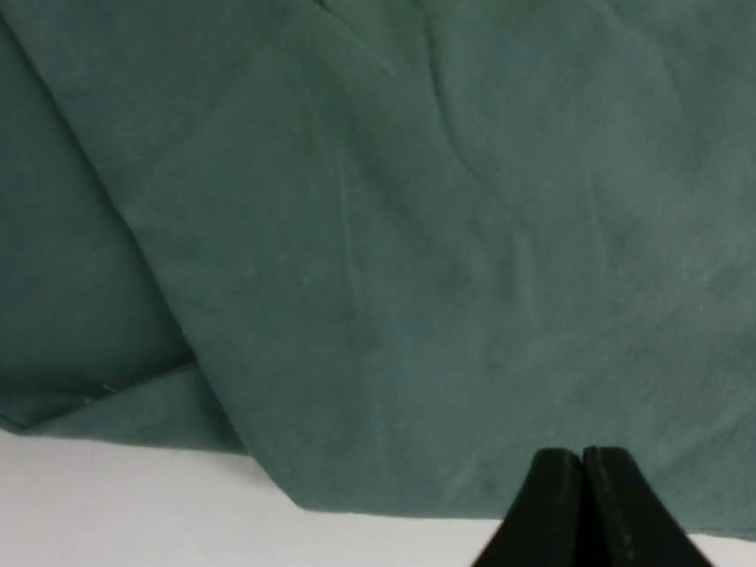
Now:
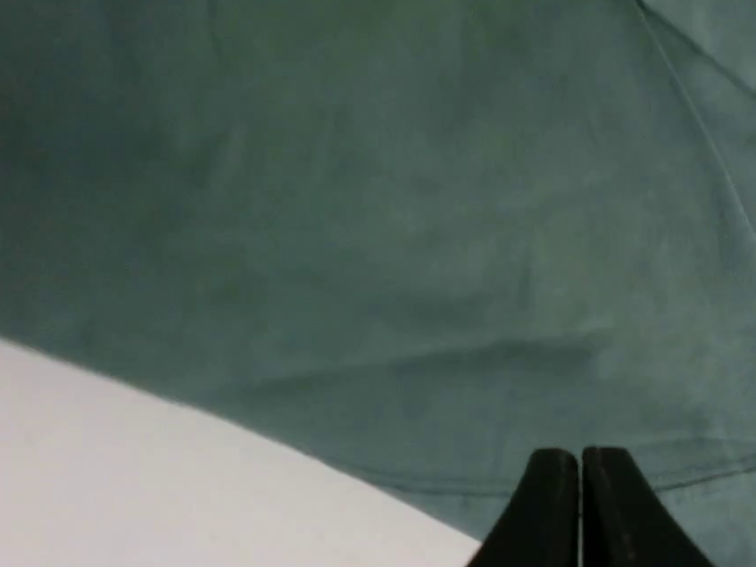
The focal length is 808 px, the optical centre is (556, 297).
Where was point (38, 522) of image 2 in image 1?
out of view
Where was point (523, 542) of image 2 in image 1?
on the gripper
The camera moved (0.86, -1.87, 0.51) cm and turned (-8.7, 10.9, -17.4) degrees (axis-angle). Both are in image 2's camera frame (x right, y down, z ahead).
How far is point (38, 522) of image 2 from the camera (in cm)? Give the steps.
Match in image 1: out of view, so can't triangulate
Depth ≈ 19.0 cm
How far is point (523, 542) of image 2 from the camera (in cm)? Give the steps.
Match in image 1: it moves with the camera, so can't triangulate
Depth ≈ 8.8 cm
